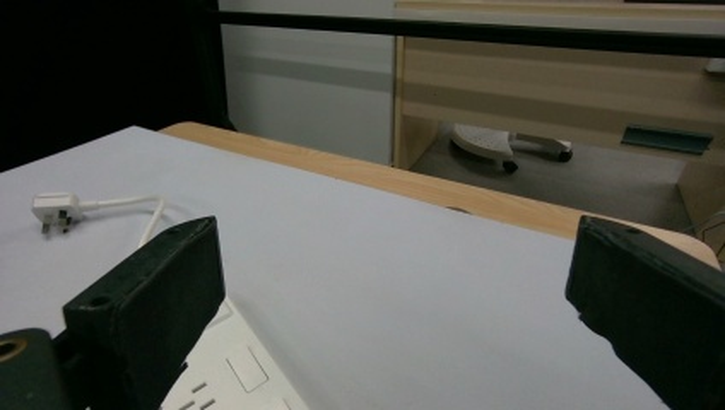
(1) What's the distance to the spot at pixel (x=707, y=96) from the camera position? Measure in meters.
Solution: 1.033m
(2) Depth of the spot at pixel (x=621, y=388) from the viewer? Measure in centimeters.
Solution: 23.0cm
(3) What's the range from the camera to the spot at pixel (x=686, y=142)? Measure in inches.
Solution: 43.5in
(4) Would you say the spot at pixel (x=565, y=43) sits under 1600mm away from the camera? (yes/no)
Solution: Yes
